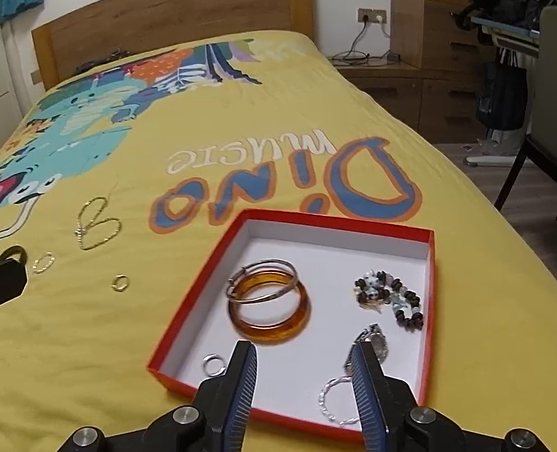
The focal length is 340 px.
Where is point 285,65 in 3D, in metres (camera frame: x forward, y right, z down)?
(1.146, 0.018, -0.587)

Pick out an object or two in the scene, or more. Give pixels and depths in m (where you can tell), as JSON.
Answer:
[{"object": "amber bangle", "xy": [268, 309]}, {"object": "red box", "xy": [289, 217], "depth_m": 0.361}, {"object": "silver watch", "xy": [376, 342]}, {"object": "small silver ring", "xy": [213, 364]}, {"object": "silver bangle", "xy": [262, 281]}, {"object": "beaded bracelet", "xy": [386, 299]}]

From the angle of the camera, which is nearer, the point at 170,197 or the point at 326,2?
the point at 170,197

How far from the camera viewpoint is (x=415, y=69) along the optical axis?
1467mm

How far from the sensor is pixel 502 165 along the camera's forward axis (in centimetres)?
148.2

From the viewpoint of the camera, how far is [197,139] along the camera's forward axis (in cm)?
65.1

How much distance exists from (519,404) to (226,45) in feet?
4.900

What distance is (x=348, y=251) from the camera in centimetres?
35.0

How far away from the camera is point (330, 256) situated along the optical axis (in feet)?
1.143

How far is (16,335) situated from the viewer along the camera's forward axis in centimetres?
30.4

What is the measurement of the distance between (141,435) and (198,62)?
1416 millimetres

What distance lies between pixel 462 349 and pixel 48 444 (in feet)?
1.238

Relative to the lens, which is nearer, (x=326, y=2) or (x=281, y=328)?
(x=281, y=328)

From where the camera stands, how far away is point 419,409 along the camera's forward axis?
73mm

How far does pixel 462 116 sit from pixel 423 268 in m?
1.658

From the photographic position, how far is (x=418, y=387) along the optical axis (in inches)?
8.36

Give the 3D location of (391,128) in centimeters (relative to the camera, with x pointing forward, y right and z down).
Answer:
(62.0, 21.5, -19.4)

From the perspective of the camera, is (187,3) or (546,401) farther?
(187,3)
